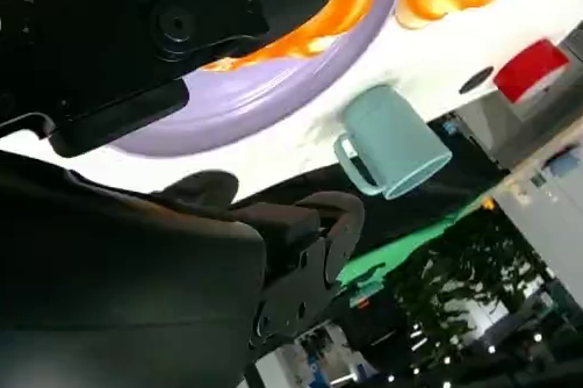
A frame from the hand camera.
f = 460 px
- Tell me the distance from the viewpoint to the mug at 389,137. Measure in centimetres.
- 44.4 cm.
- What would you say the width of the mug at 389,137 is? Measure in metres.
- 0.096 m.
